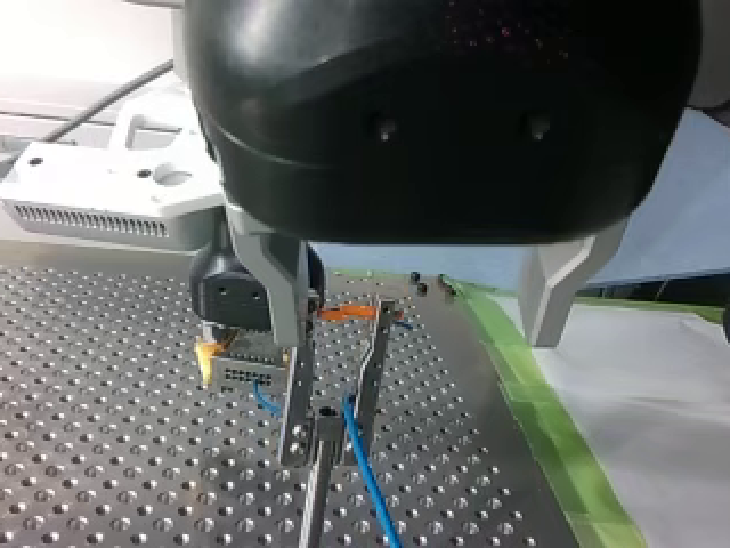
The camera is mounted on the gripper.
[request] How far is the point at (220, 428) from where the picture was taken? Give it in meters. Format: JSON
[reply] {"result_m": 0.423}
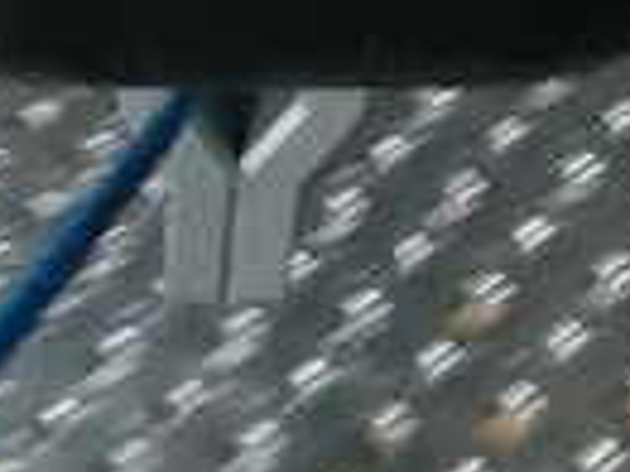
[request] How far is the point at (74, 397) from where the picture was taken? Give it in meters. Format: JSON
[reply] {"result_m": 0.232}
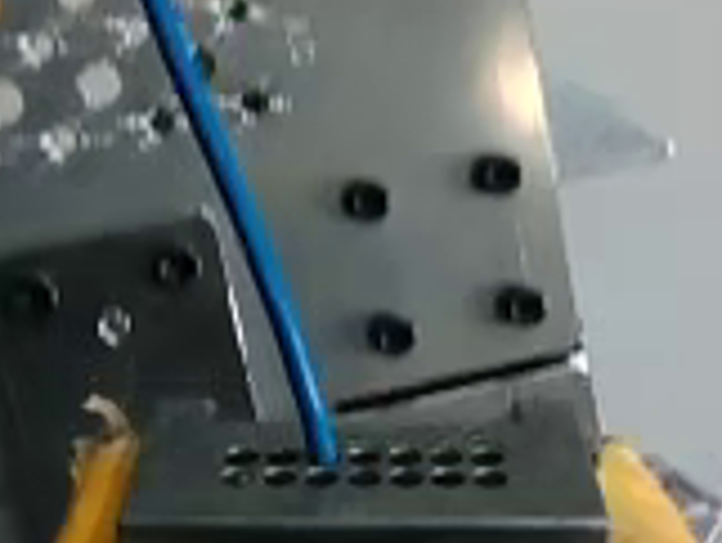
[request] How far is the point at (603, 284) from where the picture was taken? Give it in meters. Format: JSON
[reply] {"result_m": 0.319}
